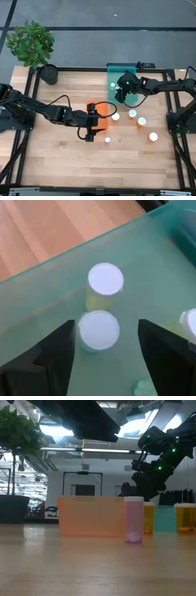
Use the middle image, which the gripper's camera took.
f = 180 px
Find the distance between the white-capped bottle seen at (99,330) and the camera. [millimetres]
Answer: Roughly 114 millimetres.
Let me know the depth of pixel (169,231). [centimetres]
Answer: Roughly 21.3 centimetres.
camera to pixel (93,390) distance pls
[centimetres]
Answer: Roughly 15.6 centimetres.
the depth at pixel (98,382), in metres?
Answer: Roughly 0.158 metres.
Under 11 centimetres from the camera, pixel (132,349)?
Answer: No.
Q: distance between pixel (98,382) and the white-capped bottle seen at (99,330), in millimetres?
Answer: Roughly 70 millimetres.
